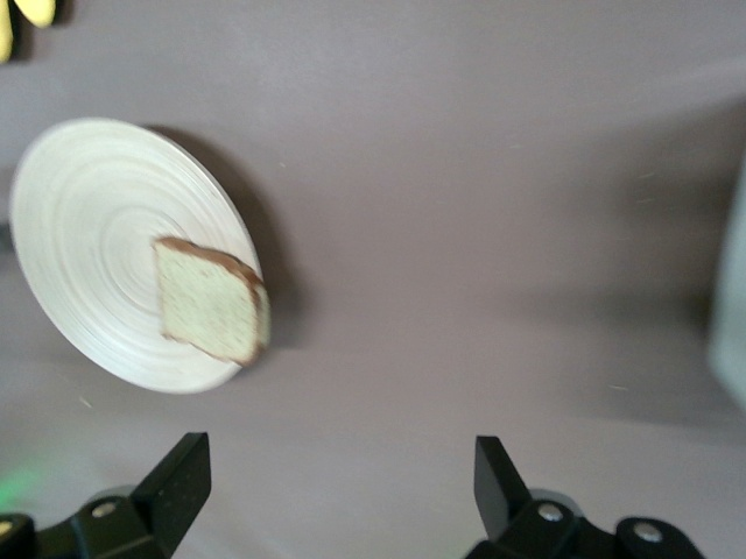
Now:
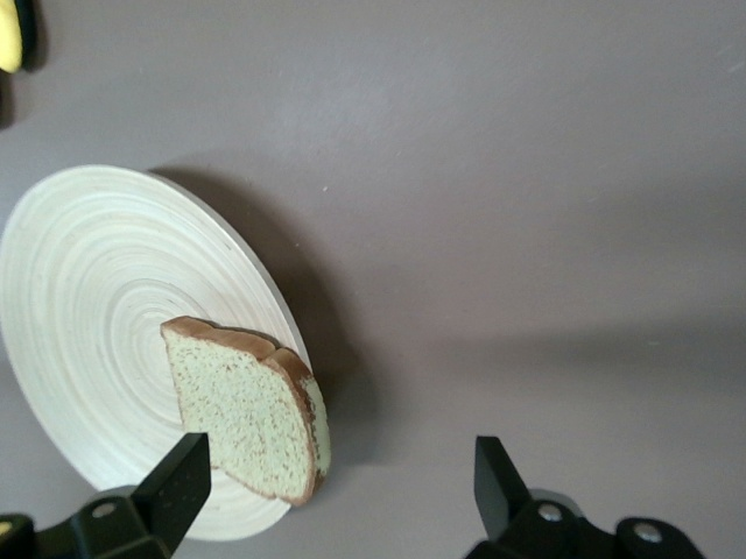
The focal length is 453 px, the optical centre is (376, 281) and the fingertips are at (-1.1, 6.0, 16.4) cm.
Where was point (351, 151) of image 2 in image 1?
[302, 143]
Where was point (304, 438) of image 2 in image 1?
[255, 322]
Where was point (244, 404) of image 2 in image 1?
[214, 299]
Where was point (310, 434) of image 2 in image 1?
[259, 320]
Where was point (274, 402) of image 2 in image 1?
[236, 298]
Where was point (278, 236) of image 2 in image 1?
[244, 189]
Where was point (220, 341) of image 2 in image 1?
[201, 257]
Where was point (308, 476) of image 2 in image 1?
[255, 347]
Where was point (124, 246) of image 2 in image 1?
[126, 179]
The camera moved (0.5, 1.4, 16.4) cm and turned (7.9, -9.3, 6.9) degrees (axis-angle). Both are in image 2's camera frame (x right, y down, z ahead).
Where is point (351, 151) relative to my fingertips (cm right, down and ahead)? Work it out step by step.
Match in image 1: (302, 143)
Lens distortion: small
Without the rotation = (302, 143) rotated by (-7.9, 9.3, -6.9) degrees = (366, 215)
Parallax in y = 215 - 151 = 64 px
Pixels from centre = 215 - 281 = -66 px
Depth = (focal length · move down - pixels from centre · move ahead) / parallax = (453 · 1.4 - (-66) · 16.4) / 64 = (634.2 - (-1082.4)) / 64 = 1716.6 / 64 = 26.8 cm
Right of the camera = (x - centre x) · depth / focal length = (351 - 376) · 26.8 / 453 = -1.5 cm
Down from the camera = (y - centre y) · depth / focal length = (151 - 281) · 26.8 / 453 = -7.7 cm
From the fingertips = (right, down, depth) - fingertips = (-1.5, -7.7, 26.8) - (-1.1, 6.0, 16.4) = (-0.4, -13.7, 10.4) cm
Is that point where the fingertips would close? no
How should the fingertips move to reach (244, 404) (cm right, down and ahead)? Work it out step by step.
Match in image 1: (214, 299)
Lens distortion: small
Without the rotation = (214, 299) rotated by (-7.9, 9.3, -6.9) degrees = (298, 375)
Parallax in x = 298 - 244 = 54 px
Pixels from centre = 298 - 376 = -78 px
Depth = (focal length · move right - pixels from centre · move ahead) / parallax = (453 · 0.5 - (-78) · 16.4) / 54 = (226.5 - (-1279.2)) / 54 = 1505.7 / 54 = 27.9 cm
Right of the camera = (x - centre x) · depth / focal length = (244 - 376) · 27.9 / 453 = -8.1 cm
Down from the camera = (y - centre y) · depth / focal length = (404 - 281) · 27.9 / 453 = 7.6 cm
From the fingertips = (right, down, depth) - fingertips = (-8.1, 7.6, 27.9) - (-1.1, 6.0, 16.4) = (-7.0, 1.6, 11.5) cm
Is that point where the fingertips would close? no
